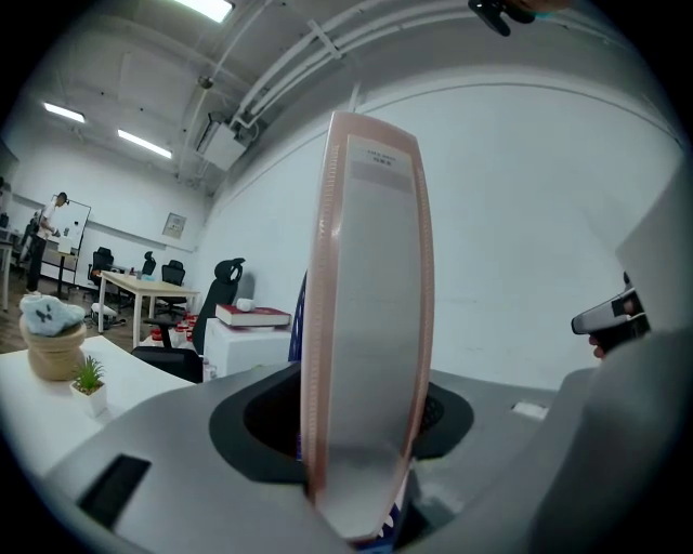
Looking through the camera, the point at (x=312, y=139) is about 106.4 centimeters away.
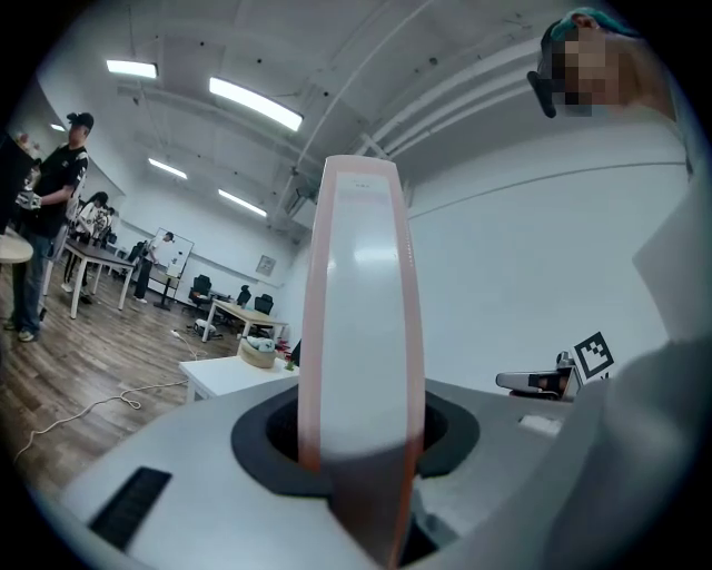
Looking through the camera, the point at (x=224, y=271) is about 448.3 centimeters away.
